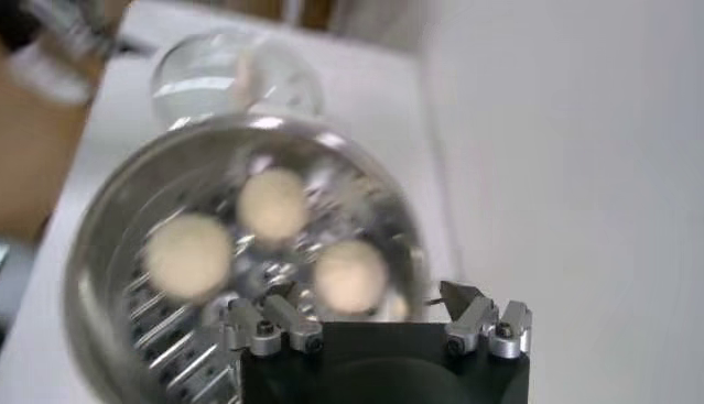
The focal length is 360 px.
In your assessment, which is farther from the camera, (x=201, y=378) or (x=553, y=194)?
(x=553, y=194)

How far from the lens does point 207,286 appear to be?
32.3 centimetres

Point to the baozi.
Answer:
(190,257)

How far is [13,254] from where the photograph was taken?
2.860 feet

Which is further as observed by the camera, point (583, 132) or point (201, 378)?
point (583, 132)

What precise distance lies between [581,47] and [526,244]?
0.250 meters

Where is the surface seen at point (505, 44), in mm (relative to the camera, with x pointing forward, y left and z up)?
(556, -238, 245)

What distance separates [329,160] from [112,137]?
376 millimetres

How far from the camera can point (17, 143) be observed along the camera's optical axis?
125.6 cm

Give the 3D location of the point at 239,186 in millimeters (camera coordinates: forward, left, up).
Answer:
(408, 127, 17)

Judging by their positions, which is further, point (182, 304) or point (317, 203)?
point (317, 203)

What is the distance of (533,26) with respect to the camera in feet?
1.638

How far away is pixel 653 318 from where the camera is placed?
12.59 inches

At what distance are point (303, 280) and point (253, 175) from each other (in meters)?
0.134

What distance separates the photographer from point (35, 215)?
3.799 feet

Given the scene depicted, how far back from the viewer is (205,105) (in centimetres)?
61.9

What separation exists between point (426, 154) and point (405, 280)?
414mm

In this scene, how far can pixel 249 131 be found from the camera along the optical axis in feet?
1.250
